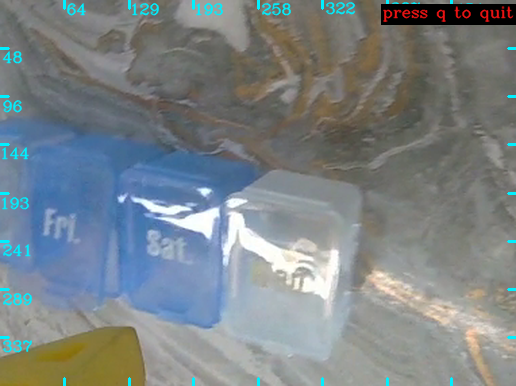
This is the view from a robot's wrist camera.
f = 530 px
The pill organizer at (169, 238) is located 2.1in from the end effector's fingertips.
